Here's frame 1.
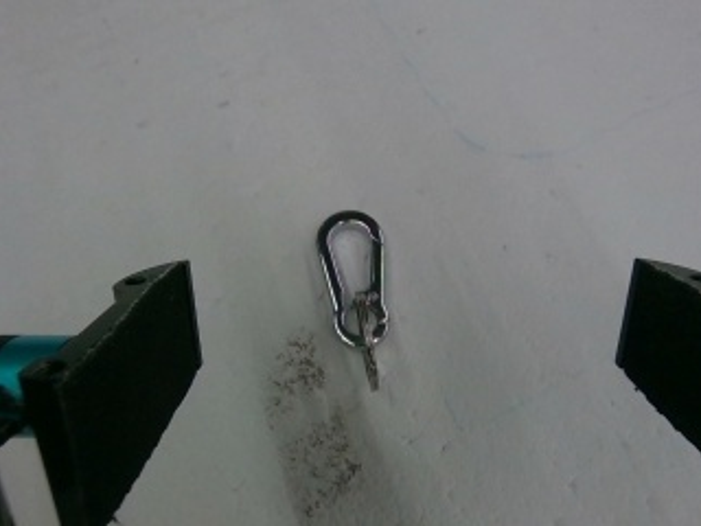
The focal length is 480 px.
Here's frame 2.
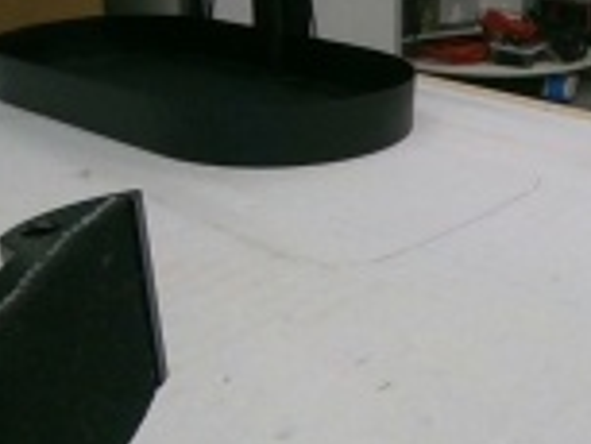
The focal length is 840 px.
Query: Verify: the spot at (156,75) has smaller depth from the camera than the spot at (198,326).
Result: no
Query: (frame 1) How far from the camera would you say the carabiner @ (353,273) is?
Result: 165 millimeters
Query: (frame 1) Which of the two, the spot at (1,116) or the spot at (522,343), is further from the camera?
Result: the spot at (1,116)
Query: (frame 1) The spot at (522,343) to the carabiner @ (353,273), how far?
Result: 61 millimeters
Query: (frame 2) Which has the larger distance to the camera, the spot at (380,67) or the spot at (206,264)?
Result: the spot at (380,67)
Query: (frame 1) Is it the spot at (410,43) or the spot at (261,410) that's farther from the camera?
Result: the spot at (410,43)
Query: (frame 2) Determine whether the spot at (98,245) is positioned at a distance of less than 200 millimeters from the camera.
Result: yes
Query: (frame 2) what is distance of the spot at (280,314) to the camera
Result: 276 millimeters
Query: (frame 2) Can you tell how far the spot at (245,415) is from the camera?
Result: 229 millimeters
